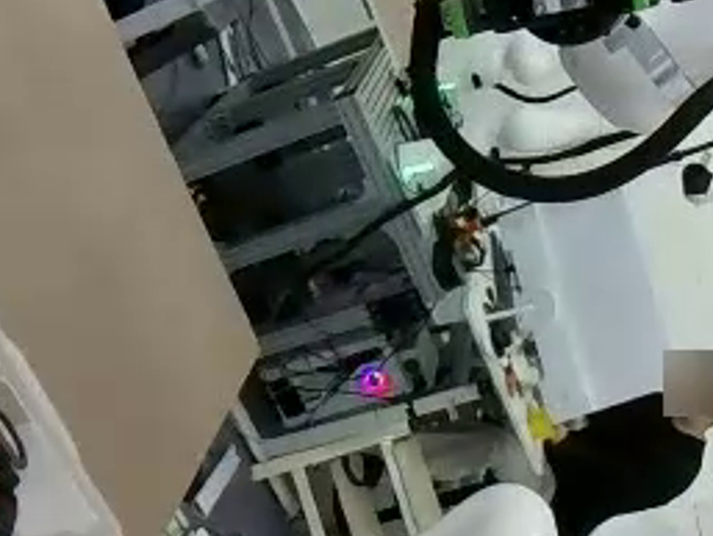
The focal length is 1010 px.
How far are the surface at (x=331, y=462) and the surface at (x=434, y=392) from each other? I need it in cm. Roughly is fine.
About 44 centimetres, straight-line.

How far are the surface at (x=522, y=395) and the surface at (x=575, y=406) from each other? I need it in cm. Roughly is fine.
About 33 centimetres, straight-line.

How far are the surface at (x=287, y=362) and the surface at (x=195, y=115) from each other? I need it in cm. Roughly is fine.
About 89 centimetres, straight-line.

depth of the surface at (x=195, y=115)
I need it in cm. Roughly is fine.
327 centimetres, roughly.

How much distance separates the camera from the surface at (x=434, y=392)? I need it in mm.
2868 millimetres, roughly.

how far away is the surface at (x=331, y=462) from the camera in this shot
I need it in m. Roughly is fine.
Its depth is about 3.09 metres.

